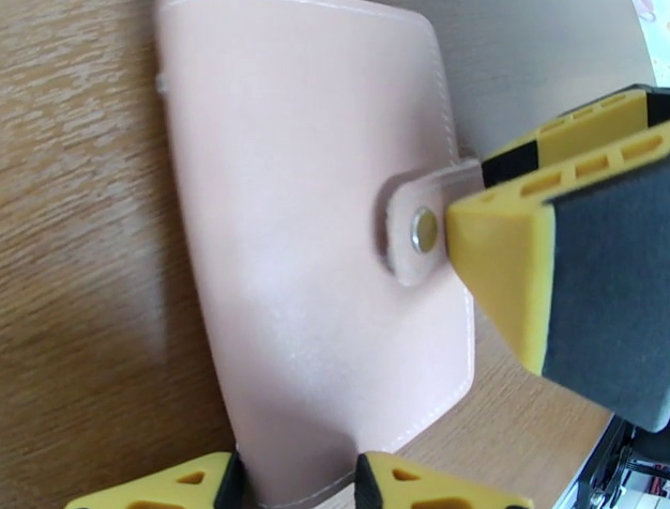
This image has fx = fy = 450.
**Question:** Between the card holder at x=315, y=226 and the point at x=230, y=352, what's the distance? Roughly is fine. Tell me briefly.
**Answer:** Close to 3 cm.

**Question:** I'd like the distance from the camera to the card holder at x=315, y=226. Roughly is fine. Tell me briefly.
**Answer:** That's 8 cm.

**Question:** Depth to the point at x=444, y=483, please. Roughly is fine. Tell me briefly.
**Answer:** Its depth is about 7 cm.

